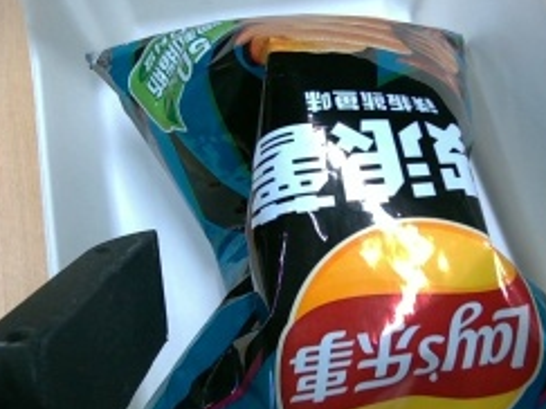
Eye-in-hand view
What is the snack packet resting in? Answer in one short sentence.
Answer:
The snack packet is resting in a white tray or box.
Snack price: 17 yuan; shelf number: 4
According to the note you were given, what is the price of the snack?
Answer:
17 yuan
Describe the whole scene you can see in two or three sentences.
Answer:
A shiny packet of Lay's chips lies in a white container, with its printing upside down from this view. A dark, blocky object that is probably part of the gripper pokes in at the lower left. A strip of light wood-coloured surface shows along the left edge.
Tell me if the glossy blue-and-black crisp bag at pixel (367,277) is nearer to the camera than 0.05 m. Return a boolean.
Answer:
False
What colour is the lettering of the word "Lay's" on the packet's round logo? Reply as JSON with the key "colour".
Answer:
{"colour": "white"}
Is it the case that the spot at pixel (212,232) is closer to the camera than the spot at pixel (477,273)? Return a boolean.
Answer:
False
